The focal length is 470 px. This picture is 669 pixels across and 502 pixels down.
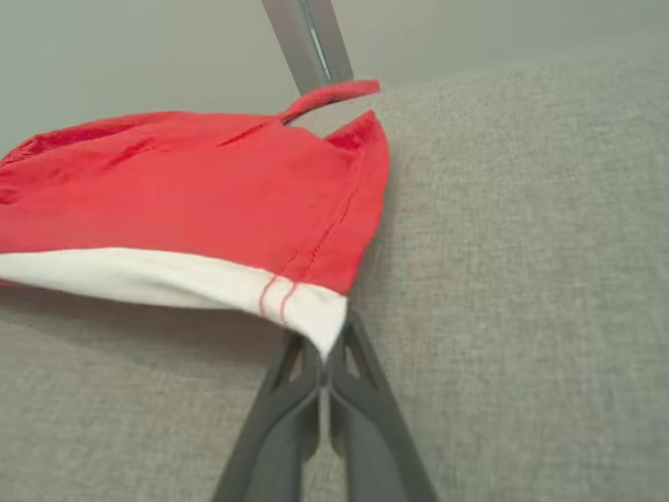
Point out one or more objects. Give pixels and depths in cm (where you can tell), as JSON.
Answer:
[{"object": "garment", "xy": [156, 195]}, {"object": "metal pole", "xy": [294, 8], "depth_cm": 48.8}]

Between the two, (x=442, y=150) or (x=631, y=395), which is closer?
(x=631, y=395)

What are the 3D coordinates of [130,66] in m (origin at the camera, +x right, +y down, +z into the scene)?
(-0.238, -0.214, 0.546)

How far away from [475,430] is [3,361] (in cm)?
18.5

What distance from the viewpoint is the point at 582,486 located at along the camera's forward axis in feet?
0.306

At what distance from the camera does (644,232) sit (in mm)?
133

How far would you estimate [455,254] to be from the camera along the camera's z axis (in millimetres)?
147

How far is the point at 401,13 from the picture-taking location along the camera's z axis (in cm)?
47.0

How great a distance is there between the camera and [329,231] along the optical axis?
15.6 centimetres

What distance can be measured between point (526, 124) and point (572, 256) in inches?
2.80

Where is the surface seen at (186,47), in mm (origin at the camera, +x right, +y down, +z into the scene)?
(-162, -223, 521)

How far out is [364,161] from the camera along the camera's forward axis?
18.3 centimetres

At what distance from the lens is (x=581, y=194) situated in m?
0.150

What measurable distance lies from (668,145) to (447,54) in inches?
14.70

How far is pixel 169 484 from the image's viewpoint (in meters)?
0.119

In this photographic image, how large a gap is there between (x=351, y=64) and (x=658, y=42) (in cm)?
35.6

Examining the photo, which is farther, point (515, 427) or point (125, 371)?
point (125, 371)

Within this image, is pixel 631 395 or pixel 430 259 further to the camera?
pixel 430 259
